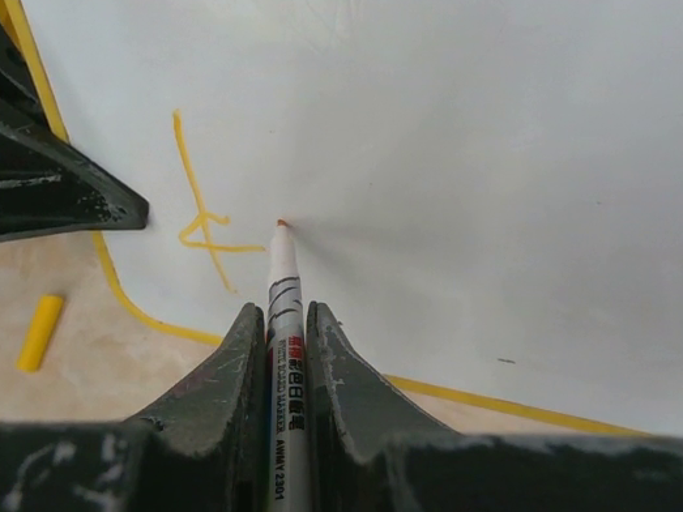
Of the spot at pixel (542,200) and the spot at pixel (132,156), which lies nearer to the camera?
spot at pixel (542,200)
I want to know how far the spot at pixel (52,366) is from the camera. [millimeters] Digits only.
297
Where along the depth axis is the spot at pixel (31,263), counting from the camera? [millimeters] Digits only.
317
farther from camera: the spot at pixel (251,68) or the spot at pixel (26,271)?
spot at pixel (26,271)
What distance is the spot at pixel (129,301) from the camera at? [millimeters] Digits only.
260
